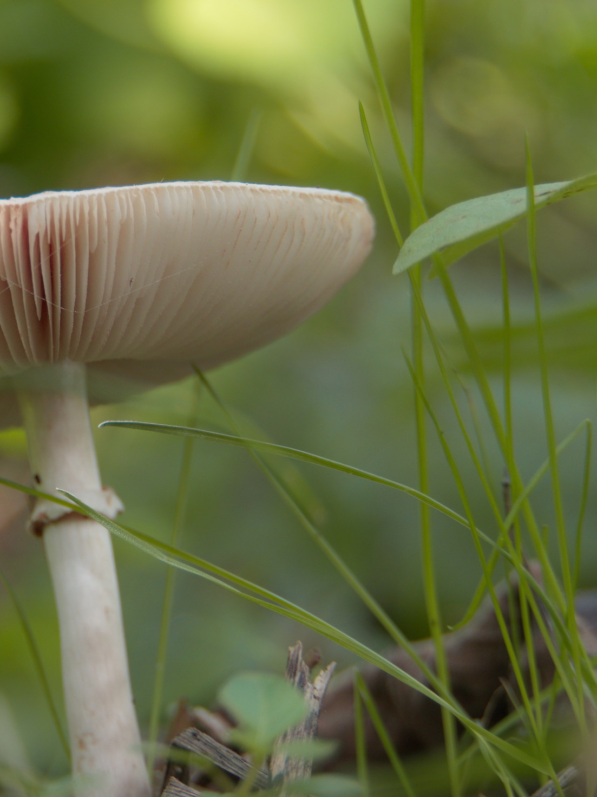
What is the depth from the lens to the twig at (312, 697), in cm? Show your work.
Edges: (300, 641), (276, 781)
True size across the view ≈ 1.9 cm
Size in pixels = sqrt((300 - 276)^2 + (781 - 641)^2) = 142 px
Focal length ≈ 5540 px
Depth = focal length * true size / size in pixels = 5540 * 1.9 / 142 = 74.1 cm
